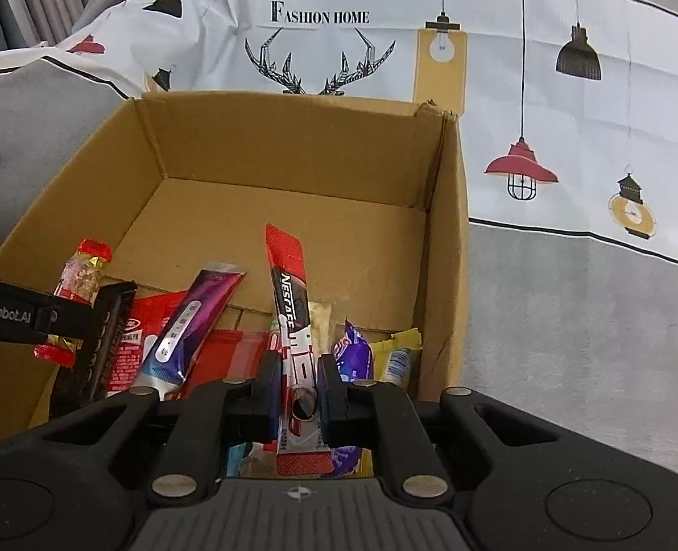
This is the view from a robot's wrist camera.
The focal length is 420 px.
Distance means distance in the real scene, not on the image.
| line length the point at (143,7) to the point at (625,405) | 69.2 cm |
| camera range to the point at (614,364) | 29.1 cm |
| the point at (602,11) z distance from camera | 35.6 cm |
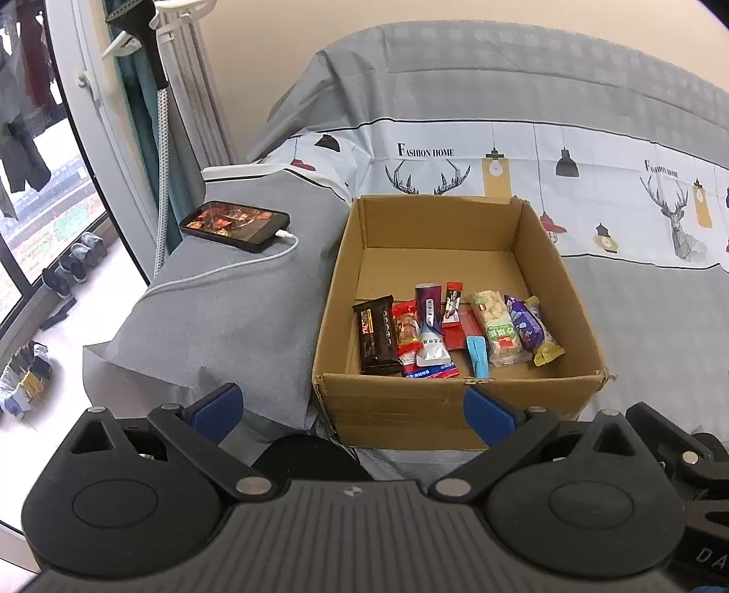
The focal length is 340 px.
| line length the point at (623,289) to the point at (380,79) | 64.9 cm |
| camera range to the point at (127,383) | 28.7 cm |
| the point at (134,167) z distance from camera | 80.6 cm |
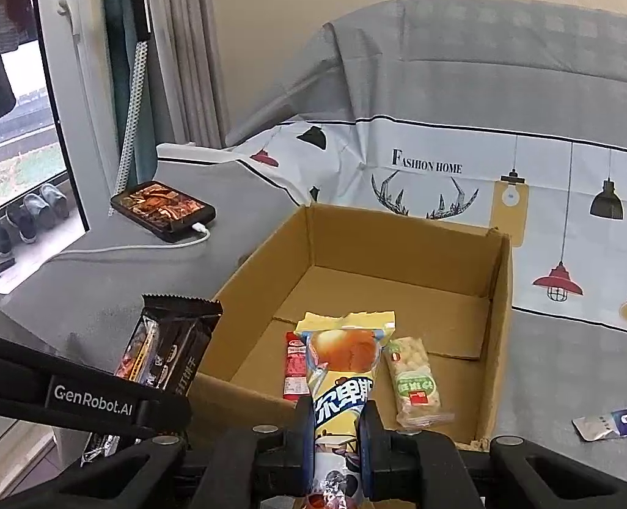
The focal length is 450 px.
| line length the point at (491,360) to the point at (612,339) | 26.8 cm |
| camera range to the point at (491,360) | 40.1 cm |
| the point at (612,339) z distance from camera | 52.2 cm |
